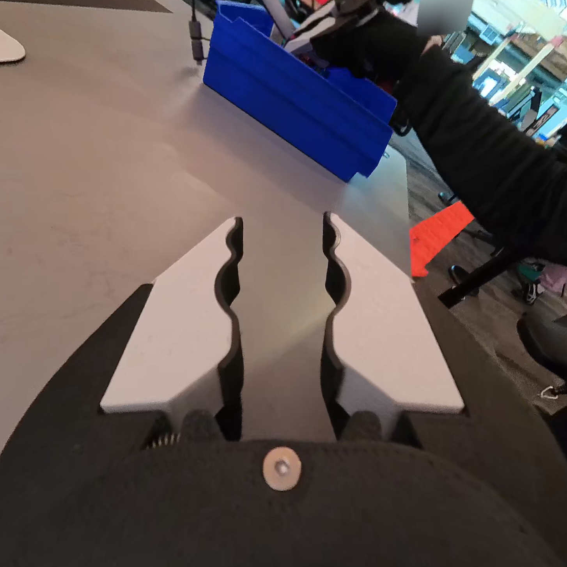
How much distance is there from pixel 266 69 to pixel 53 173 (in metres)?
0.30

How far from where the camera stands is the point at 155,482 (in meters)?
0.05

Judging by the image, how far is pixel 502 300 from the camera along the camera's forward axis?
2.31 m

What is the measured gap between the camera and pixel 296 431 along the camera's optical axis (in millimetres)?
211

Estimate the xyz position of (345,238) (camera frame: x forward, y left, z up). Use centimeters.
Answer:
(11.2, -2.2, 1.7)

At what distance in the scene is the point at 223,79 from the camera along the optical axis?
0.42 meters

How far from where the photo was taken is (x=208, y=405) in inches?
2.88

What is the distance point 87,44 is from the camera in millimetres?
349

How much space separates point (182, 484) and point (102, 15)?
60.3 centimetres

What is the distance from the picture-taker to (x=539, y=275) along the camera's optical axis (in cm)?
260.3

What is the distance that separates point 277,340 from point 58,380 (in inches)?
7.12

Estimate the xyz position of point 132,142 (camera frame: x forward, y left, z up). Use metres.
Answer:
(0.289, 0.145, 0.138)

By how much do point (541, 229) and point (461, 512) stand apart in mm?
437

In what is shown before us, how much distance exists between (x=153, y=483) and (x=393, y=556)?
0.115 ft

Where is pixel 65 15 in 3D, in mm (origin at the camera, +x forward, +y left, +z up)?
(363, 276, 342)

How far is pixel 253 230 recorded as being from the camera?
0.30 m

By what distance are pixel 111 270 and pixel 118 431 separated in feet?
0.57

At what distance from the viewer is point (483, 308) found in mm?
2091
